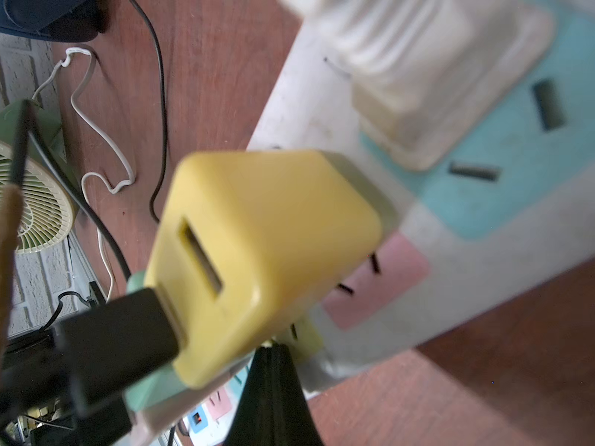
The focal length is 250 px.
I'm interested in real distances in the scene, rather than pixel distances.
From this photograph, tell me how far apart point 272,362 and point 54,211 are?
0.500 m

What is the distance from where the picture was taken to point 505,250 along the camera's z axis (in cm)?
6.0

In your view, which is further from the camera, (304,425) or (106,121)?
(106,121)

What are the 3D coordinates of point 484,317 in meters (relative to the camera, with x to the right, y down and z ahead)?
(0.056, 0.026, 0.080)

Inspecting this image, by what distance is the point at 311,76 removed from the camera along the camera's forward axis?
0.259 feet

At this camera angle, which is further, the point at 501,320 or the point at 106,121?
the point at 106,121

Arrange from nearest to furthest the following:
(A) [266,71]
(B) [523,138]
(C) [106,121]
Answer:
(B) [523,138]
(A) [266,71]
(C) [106,121]

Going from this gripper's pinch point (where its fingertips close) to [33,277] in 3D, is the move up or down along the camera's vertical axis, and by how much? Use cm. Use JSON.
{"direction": "down", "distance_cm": 8.0}

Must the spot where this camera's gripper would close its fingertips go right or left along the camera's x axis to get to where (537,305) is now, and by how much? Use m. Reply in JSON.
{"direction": "right", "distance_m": 0.071}

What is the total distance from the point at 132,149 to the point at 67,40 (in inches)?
3.99

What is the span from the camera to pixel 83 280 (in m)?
0.557

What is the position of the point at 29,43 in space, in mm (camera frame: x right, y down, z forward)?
(-511, -320, 431)

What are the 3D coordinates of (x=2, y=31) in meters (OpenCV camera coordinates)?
(-0.219, -0.133, 0.166)

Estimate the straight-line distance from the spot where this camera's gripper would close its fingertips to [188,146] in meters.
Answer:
0.139

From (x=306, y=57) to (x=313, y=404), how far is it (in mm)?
154

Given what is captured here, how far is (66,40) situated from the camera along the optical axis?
0.204 metres

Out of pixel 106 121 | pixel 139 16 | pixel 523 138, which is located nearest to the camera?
pixel 523 138

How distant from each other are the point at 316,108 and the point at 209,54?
0.091m

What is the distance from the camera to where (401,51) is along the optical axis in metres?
0.048

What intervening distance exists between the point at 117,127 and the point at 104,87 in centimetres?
4.1

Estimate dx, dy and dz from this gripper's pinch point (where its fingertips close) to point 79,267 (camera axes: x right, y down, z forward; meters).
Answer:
(-0.519, 0.051, 0.464)

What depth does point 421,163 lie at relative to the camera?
6.1 cm

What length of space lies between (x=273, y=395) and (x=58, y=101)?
58.9 cm

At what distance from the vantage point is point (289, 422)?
0.062 metres

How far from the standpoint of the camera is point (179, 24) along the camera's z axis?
0.143m

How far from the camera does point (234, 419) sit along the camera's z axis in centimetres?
6.2

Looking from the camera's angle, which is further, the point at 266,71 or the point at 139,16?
the point at 139,16
